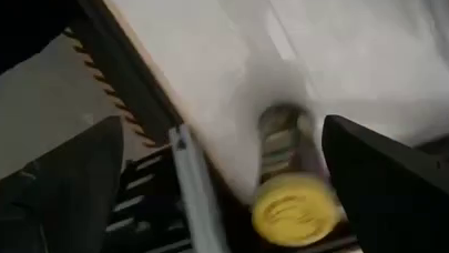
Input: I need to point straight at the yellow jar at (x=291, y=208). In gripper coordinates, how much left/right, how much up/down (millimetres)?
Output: It's 46 millimetres to the right and 97 millimetres down.
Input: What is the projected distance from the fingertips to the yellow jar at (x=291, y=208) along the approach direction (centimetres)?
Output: Roughly 8.1 centimetres.
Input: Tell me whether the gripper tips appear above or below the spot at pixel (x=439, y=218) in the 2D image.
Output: In the 2D image, the gripper tips are above the spot at pixel (x=439, y=218).
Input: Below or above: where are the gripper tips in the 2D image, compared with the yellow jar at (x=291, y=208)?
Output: In the 2D image, the gripper tips are above the yellow jar at (x=291, y=208).
